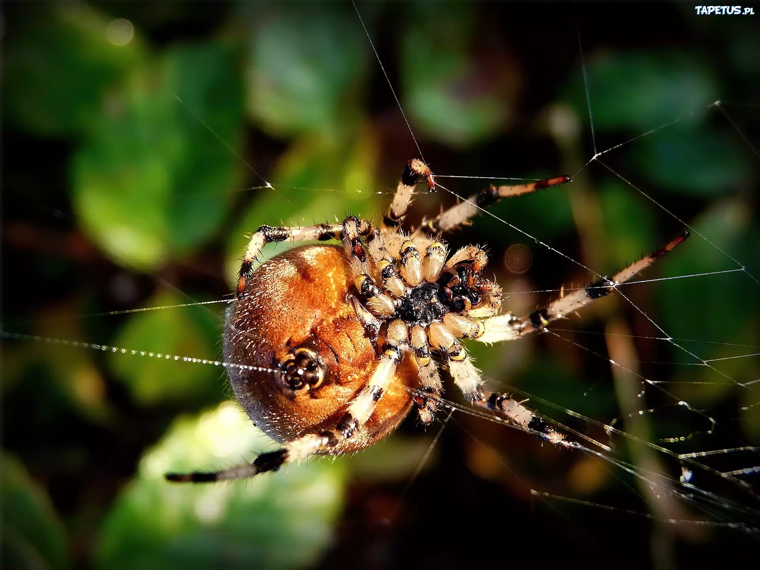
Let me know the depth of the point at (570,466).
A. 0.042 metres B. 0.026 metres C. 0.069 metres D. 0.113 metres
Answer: C. 0.069 metres
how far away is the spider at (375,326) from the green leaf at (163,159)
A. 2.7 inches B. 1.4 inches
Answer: B. 1.4 inches
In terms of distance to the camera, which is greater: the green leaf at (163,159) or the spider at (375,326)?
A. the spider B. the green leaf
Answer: B. the green leaf
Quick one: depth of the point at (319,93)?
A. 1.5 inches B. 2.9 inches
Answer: B. 2.9 inches
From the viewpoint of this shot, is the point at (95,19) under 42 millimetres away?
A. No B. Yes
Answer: A. No
